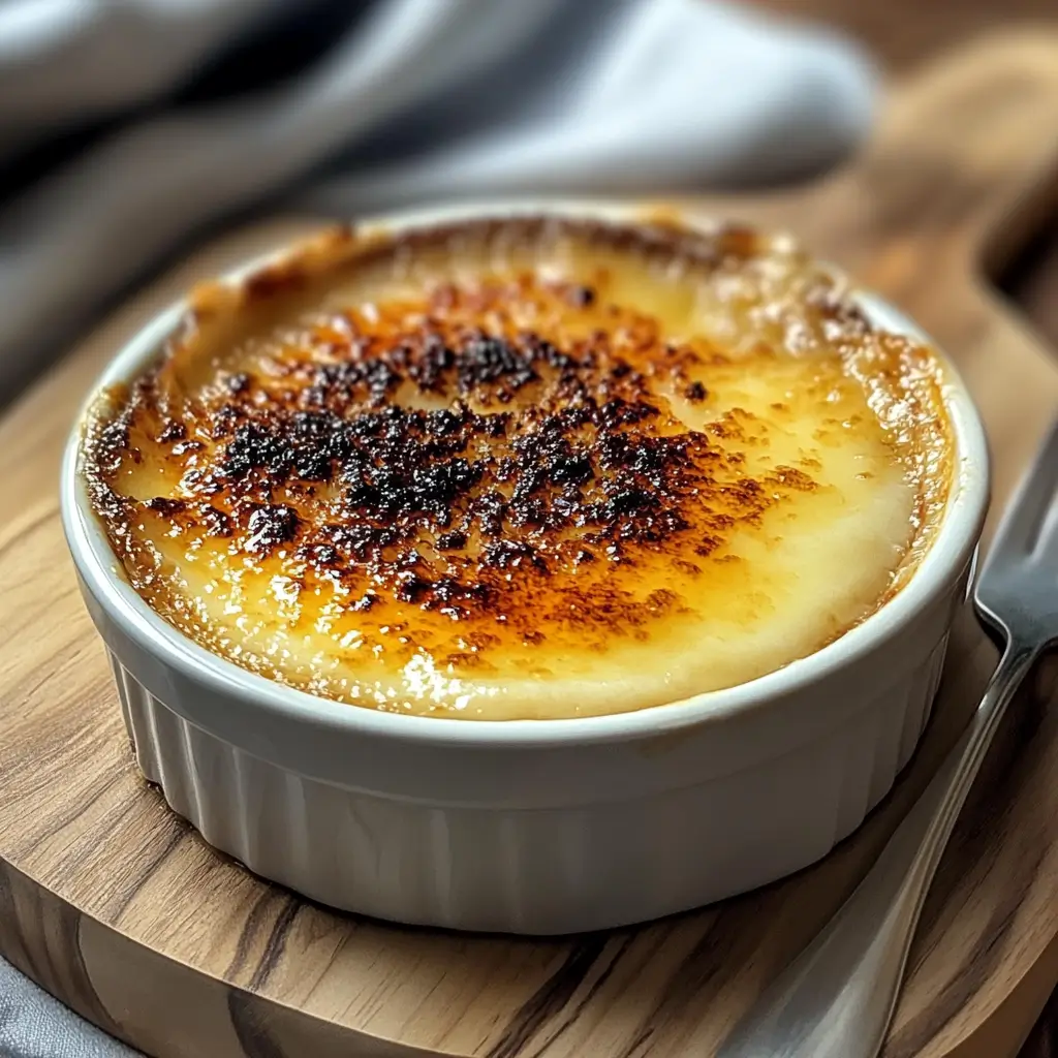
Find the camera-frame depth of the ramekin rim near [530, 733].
The depth is 0.266 m.
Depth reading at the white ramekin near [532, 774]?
Looks like 0.267 m.
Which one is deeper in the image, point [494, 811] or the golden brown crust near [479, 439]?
The golden brown crust near [479, 439] is farther.
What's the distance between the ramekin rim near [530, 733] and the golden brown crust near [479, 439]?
I get 0.061 m.
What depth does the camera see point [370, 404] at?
That's 0.323 m.
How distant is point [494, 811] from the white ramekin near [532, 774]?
Approximately 0.008 m.
